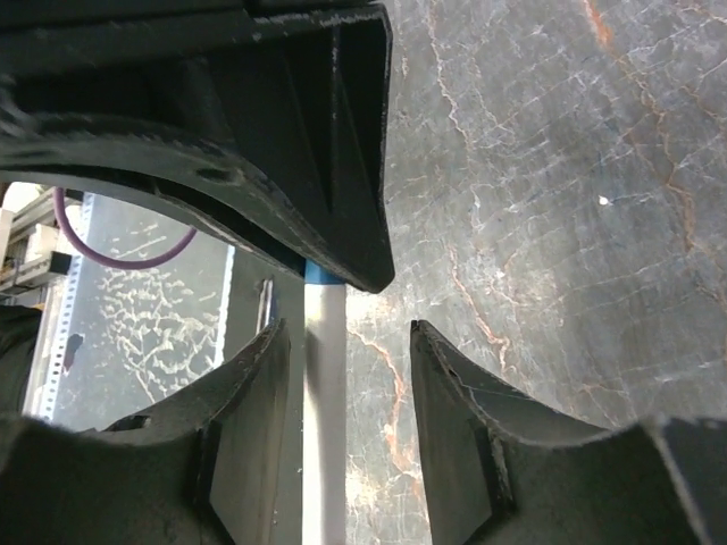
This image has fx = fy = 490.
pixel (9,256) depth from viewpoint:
80 cm
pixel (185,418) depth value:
8 cm
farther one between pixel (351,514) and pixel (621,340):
Pixel (351,514)
